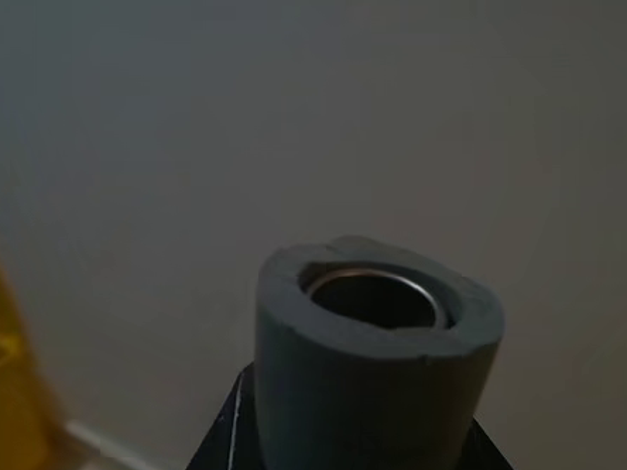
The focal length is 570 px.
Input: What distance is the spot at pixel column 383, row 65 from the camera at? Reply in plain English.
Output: The camera is 16.6 in from the spot at pixel column 383, row 65.
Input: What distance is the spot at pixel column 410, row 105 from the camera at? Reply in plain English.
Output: The camera is 16.7 in from the spot at pixel column 410, row 105.
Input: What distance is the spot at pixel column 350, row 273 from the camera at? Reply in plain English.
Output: The camera is 2.9 in from the spot at pixel column 350, row 273.
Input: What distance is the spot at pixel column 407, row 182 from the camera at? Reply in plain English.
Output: The camera is 17.9 in from the spot at pixel column 407, row 182.
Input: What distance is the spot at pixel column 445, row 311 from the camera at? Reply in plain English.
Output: The camera is 2.8 in from the spot at pixel column 445, row 311.
